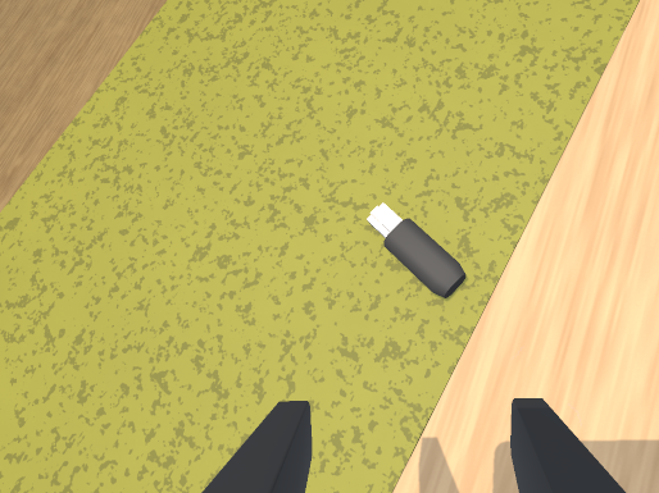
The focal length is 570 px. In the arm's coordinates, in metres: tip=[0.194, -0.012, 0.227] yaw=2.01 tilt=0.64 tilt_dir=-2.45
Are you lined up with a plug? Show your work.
Plug: pixel (418, 251)
Spot straight below the gripper: (469, 427)
Offset right in the image ~ -0.018 m
Offset up in the image ~ 0.075 m
Image right, in the arm's axes = (cos(yaw), sin(yaw)) = (cos(2.01), sin(2.01)) = (-0.425, 0.905)
Image up, in the arm's axes = (-sin(yaw), cos(yaw)) = (-0.905, -0.425)
Move = offset right * image right + offset up * image up = -0.018 * (-0.425, 0.905) + 0.075 * (-0.905, -0.425) = (-0.060, -0.048) m
New position = tip + move = (0.194, -0.012) + (-0.060, -0.048) = (0.134, -0.060) m
Length of the move = sqrt((-0.060)**2 + (-0.048)**2) = 0.077 m
Lined up (within 0.02 m)? 0.077 >= 0.02, so no
